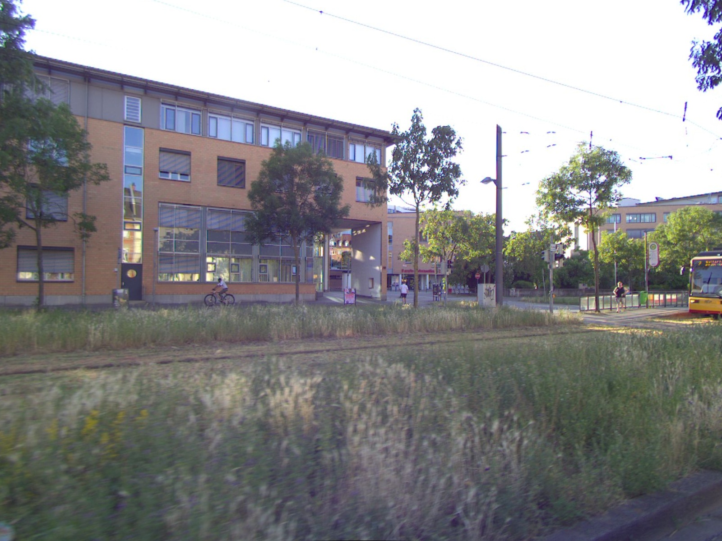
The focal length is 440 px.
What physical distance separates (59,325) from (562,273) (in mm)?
60119

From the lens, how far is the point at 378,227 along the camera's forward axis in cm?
3851

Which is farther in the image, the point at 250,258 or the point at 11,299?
the point at 250,258

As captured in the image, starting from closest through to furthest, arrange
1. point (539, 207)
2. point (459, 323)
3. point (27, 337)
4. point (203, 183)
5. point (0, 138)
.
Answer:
point (27, 337), point (0, 138), point (459, 323), point (539, 207), point (203, 183)

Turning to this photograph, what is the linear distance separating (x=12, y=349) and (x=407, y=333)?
946cm

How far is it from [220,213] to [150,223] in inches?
184

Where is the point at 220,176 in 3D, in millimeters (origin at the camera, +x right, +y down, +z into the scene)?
(-11505, -7395, 36569)

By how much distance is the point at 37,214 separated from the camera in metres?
21.3

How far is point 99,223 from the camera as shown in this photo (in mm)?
27808

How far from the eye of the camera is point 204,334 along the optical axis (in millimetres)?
10917

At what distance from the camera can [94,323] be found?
10740 mm

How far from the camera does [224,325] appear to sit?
11.5 meters

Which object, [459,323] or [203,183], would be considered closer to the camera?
[459,323]

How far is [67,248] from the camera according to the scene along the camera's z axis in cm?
2703

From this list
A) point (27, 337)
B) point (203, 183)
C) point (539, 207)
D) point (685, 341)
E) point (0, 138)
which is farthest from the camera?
point (203, 183)

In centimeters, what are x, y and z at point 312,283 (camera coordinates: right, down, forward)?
(-378, 98, 3516)

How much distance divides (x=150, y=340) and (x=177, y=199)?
21996 millimetres

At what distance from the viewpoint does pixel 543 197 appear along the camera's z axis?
24242mm

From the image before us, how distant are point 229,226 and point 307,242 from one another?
640 centimetres

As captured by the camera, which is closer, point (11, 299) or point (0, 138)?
point (0, 138)

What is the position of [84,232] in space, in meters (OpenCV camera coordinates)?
(-16.94, -2.24, 27.35)

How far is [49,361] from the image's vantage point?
8.27 metres

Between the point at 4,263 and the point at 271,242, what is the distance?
1588 centimetres
